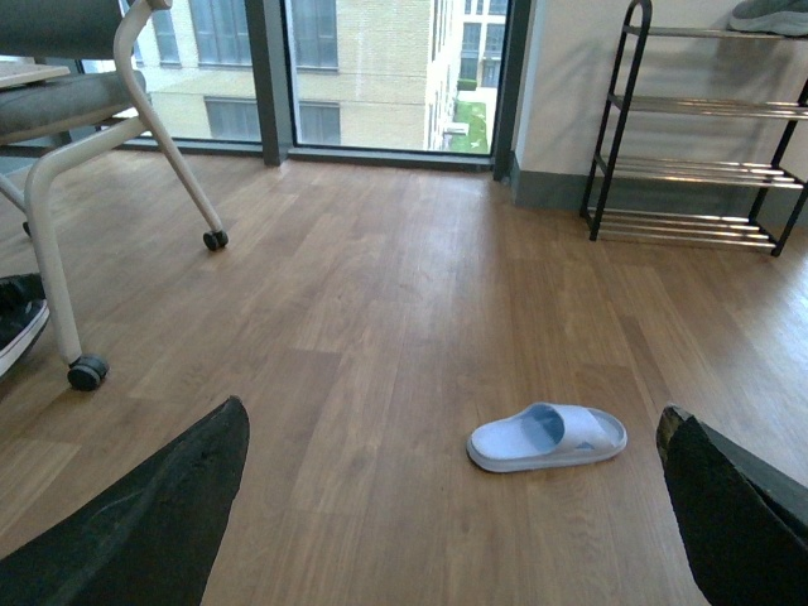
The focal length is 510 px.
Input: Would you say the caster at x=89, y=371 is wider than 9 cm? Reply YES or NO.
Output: NO.
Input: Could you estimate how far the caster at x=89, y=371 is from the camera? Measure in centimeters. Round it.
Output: 83 cm.
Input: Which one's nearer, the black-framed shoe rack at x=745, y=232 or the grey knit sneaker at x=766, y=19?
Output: The grey knit sneaker.
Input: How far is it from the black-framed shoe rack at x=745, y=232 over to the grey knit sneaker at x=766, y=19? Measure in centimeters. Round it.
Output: 54 cm.
